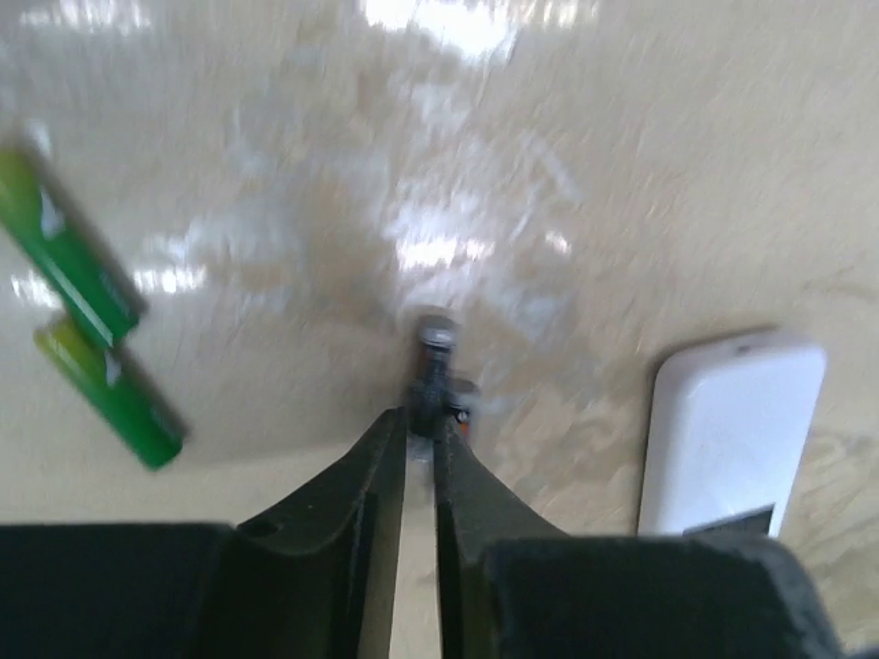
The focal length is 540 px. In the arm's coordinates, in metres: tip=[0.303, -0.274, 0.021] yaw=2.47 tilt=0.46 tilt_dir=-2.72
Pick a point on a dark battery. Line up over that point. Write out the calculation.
Dark battery: pixel (437, 360)
Going straight down, the gripper lands at: (418, 420)
Gap right in the image: about 0.005 m
Gap up in the image: about 0.018 m
Image right, in the arm's axes = (cos(yaw), sin(yaw)) = (cos(2.47), sin(2.47)) = (-0.783, 0.622)
Image up, in the arm's axes = (-sin(yaw), cos(yaw)) = (-0.622, -0.783)
Move = gap right * image right + gap up * image up = 0.005 * (-0.783, 0.622) + 0.018 * (-0.622, -0.783) = (-0.015, -0.011) m
Target = tip + move = (0.303, -0.274) + (-0.015, -0.011) = (0.288, -0.285) m
Distance to move = sqrt((-0.015)^2 + (-0.011)^2) = 0.019 m
Lined up before the move (within 0.02 m)? 0.019 < 0.02, so yes
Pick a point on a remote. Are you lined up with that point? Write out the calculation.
Remote: pixel (728, 433)
Going straight down, the gripper lands at: (418, 420)
Gap right in the image: about 0.097 m
Gap up in the image: about -0.013 m
Image right, in the arm's axes = (cos(yaw), sin(yaw)) = (cos(2.47), sin(2.47)) = (-0.783, 0.622)
Image up, in the arm's axes = (-sin(yaw), cos(yaw)) = (-0.622, -0.783)
Move = gap right * image right + gap up * image up = 0.097 * (-0.783, 0.622) + (-0.013) * (-0.622, -0.783) = (-0.068, 0.071) m
Target = tip + move = (0.303, -0.274) + (-0.068, 0.071) = (0.235, -0.203) m
Distance to move = sqrt((-0.068)^2 + 0.071^2) = 0.098 m
Lined up (within 0.02 m)? 0.098 >= 0.02, so no
